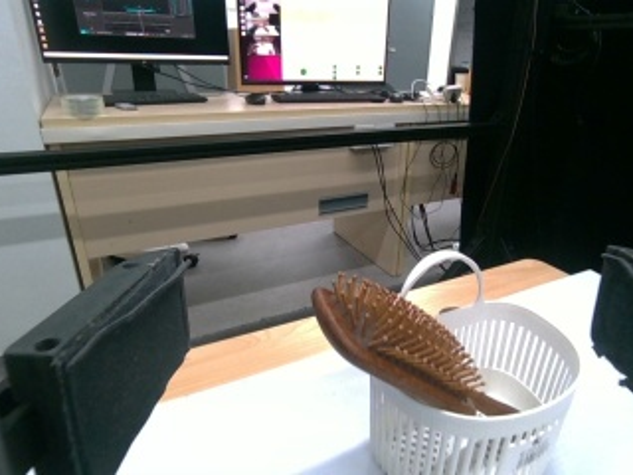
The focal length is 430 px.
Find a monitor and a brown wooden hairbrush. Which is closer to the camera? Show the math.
Monitor: pixel (311, 42), depth ≈ 169.0 cm
Brown wooden hairbrush: pixel (380, 331), depth ≈ 24.6 cm
Depths: 24.6 < 169.0
Answer: brown wooden hairbrush
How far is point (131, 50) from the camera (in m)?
1.477
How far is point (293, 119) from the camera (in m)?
1.385
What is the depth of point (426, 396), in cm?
25.7
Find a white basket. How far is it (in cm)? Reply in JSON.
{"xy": [428, 440], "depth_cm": 27.8}
